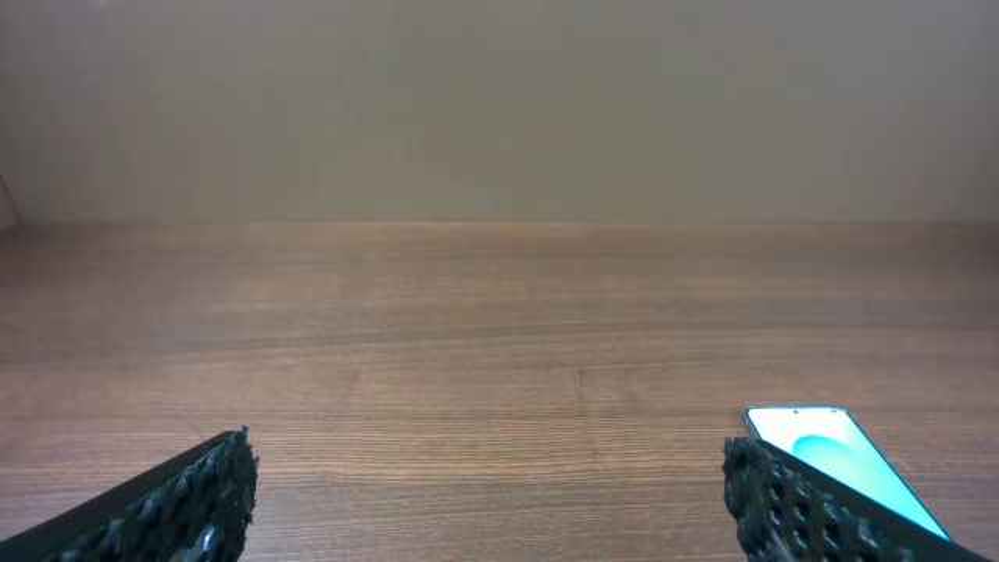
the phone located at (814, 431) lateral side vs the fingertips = right
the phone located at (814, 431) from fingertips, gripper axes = right by 202 mm, down by 156 mm, forward by 178 mm
